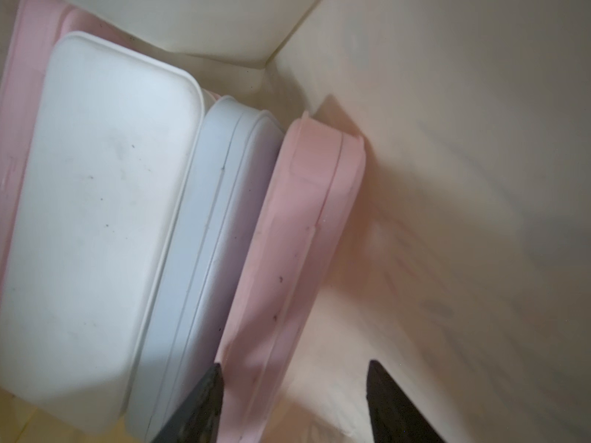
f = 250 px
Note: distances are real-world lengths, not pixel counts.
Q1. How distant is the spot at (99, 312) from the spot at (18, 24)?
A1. 13.3 cm

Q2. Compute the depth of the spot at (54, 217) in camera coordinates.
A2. Its depth is about 11.5 cm.

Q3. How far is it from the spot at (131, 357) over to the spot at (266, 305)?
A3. 7.8 cm or so.

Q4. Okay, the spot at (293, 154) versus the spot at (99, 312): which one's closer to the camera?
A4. The spot at (293, 154) is closest.

